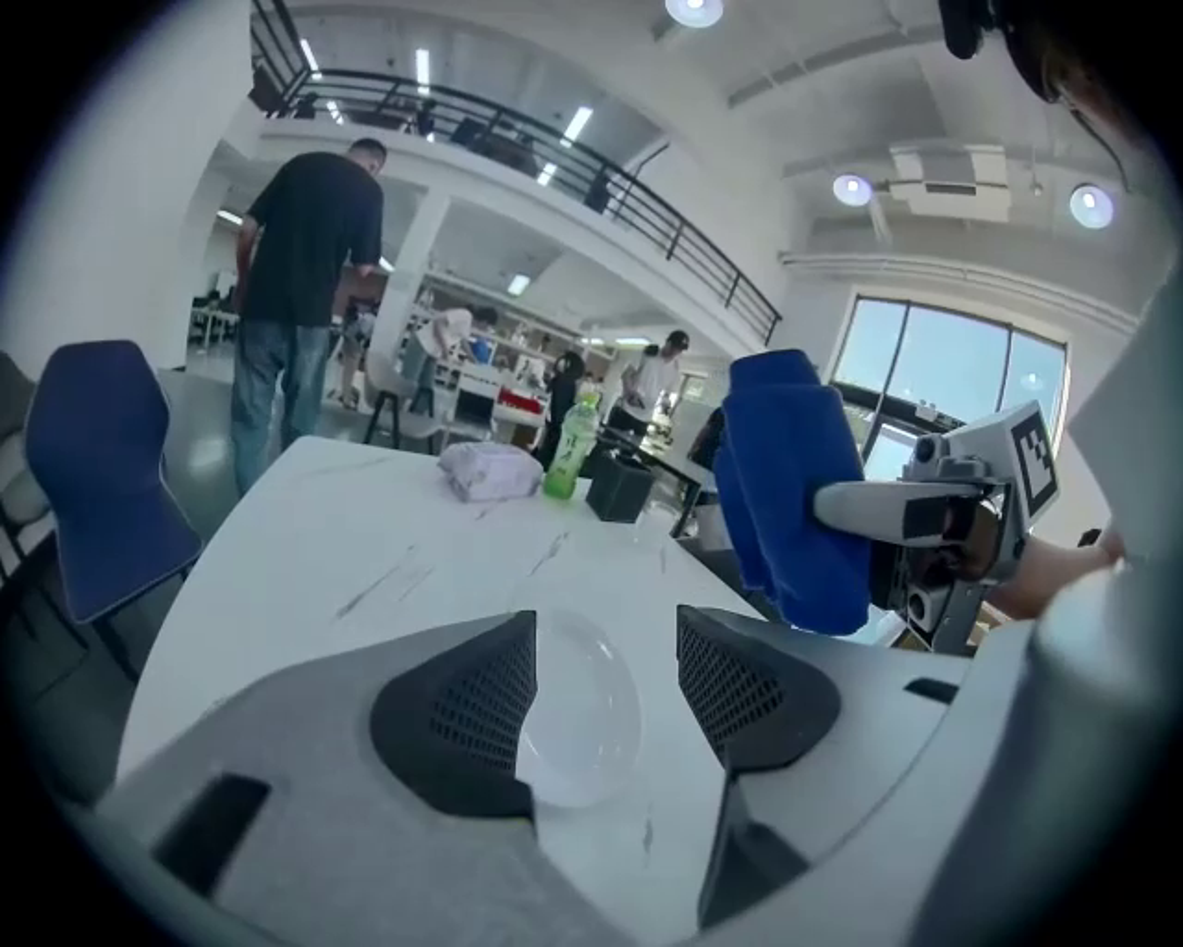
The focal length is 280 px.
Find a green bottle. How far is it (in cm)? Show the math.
Location: (581, 422)
Edges: (558, 496), (591, 392)
Apparent size = √((591 - 558)² + (496 - 392)²) = 109 px
Actual size ≈ 20.9 cm
Depth = focal length × actual size / apparent size = 280 × 20.9 / 109 = 53.7 cm
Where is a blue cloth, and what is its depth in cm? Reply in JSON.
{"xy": [786, 439], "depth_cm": 12.0}
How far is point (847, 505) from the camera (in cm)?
11.1
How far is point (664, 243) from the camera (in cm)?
306.2
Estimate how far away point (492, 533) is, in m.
0.365
